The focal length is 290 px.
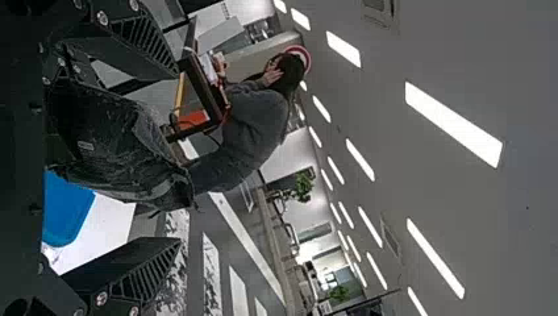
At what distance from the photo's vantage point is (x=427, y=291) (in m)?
5.116

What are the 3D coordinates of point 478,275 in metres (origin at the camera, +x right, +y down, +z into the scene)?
(2.215, 1.356, 3.218)

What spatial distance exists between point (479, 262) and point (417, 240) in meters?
1.396

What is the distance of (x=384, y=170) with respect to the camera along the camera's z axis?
488.3 cm

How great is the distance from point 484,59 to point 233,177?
193.9cm

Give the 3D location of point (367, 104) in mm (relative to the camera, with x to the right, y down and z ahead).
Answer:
(1349, -832, 4568)

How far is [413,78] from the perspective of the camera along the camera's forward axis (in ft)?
9.928

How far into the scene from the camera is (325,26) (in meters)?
5.180

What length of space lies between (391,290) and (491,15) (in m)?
7.006

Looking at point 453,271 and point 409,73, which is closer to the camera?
point 409,73

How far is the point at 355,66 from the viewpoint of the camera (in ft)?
14.565

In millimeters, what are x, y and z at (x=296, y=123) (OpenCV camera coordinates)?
(458, -1156, 9876)

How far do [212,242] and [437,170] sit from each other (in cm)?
277.9

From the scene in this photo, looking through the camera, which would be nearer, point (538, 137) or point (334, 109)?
point (538, 137)

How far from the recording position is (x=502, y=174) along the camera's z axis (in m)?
2.261

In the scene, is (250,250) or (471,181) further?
(250,250)

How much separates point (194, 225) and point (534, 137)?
3024mm

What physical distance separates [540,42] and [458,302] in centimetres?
370.6

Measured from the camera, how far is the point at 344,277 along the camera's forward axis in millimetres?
9874

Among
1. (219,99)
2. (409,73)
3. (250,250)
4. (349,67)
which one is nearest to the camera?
(219,99)

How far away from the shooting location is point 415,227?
4444mm

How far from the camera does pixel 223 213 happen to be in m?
4.405

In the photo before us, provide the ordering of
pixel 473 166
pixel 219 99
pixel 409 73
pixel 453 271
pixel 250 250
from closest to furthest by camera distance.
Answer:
pixel 219 99, pixel 473 166, pixel 409 73, pixel 453 271, pixel 250 250
